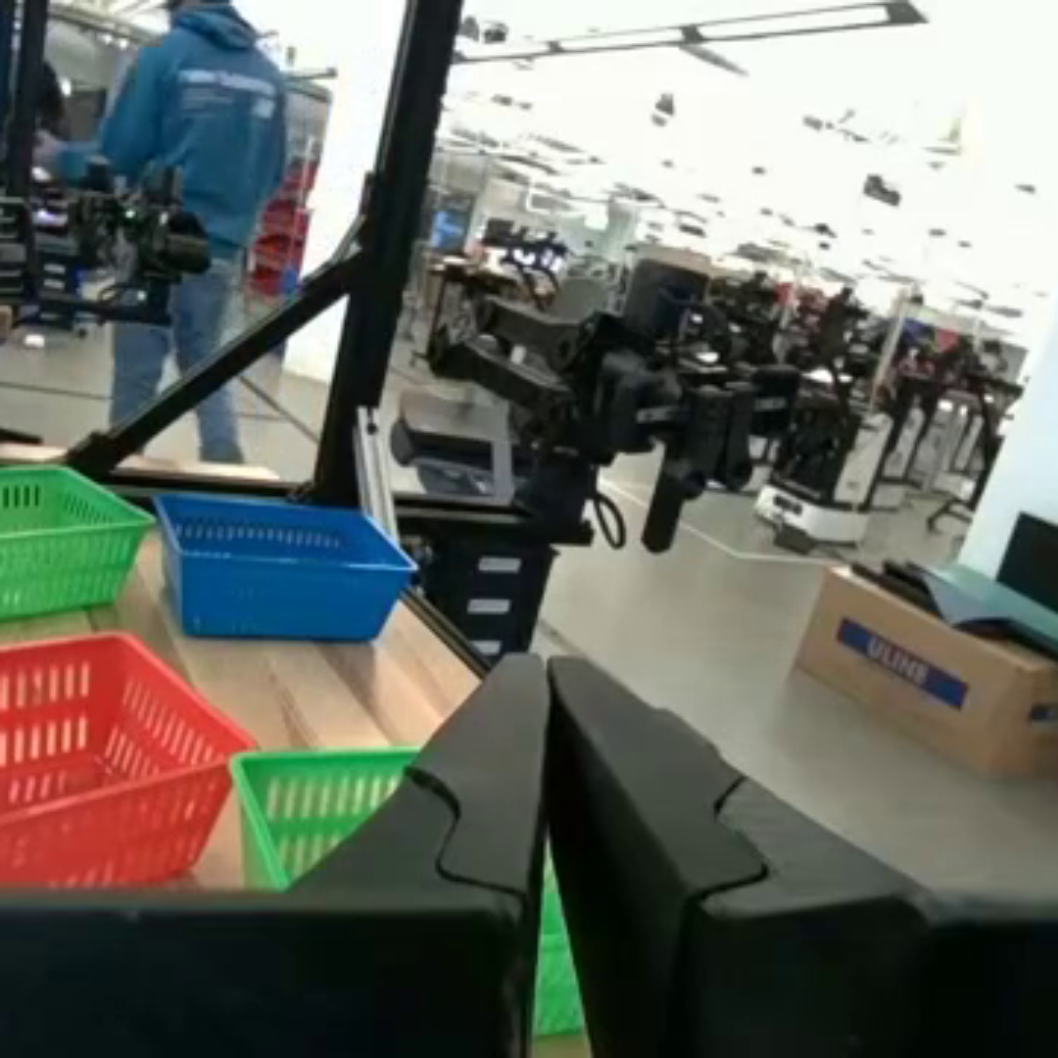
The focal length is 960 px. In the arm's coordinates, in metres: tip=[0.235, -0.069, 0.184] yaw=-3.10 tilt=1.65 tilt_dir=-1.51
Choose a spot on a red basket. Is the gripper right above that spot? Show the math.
Red basket: pixel (13, 765)
Where the gripper would land: below the picture
Error right in the picture ≈ -0.169 m
Error up in the picture ≈ 0.265 m
Picture right, in the arm's axes = (cos(yaw), sin(yaw)) = (cos(-3.10), sin(-3.10)) = (-0.999, -0.042)
Picture up, in the arm's axes = (-sin(yaw), cos(yaw)) = (0.042, -0.999)
Move = error right · picture right + error up · picture up = -0.169 · (-0.999, -0.042) + 0.265 · (0.042, -0.999) = (0.180, -0.258) m
New position = tip + move = (0.235, -0.069) + (0.180, -0.258) = (0.415, -0.327) m
Distance to move = √(0.180² + (-0.258)²) = 0.315 m
Lined up (within 0.02 m)? 0.315 ≥ 0.02, so no
